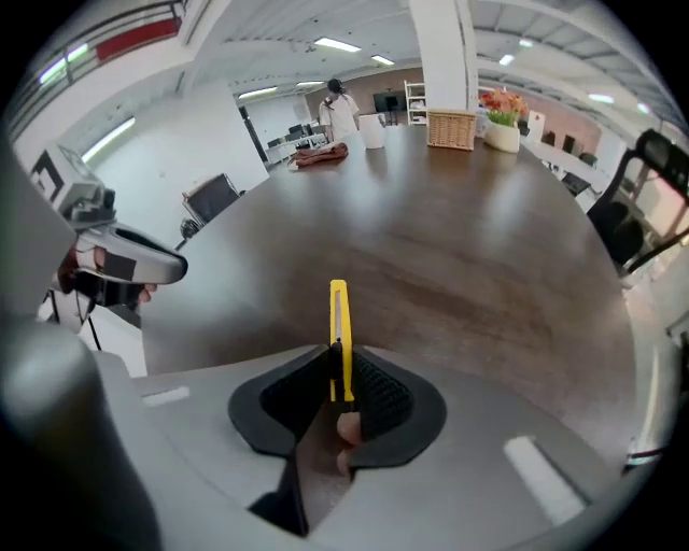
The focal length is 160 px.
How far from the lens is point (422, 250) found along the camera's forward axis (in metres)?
0.139

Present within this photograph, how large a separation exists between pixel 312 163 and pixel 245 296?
1.418 feet

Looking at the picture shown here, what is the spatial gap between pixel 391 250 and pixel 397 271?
26mm

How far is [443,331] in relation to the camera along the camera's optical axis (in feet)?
0.308

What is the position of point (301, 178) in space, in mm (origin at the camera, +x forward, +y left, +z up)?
(346, 96, 220)

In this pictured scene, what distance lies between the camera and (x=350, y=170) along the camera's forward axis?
0.303 m

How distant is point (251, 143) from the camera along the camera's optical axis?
267.1 cm

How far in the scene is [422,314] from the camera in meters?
0.104

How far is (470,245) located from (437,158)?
0.272 metres

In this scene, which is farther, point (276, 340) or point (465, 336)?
point (276, 340)

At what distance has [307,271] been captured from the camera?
6.07 inches

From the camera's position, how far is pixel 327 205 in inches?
8.99

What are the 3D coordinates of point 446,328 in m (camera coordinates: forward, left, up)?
(0.094, -0.069, -0.038)

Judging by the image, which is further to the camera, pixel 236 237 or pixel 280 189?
pixel 280 189

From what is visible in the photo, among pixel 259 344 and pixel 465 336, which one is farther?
pixel 259 344

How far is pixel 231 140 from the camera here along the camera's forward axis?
2341 mm

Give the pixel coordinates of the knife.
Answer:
[338,322]

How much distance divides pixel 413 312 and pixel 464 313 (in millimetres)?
37
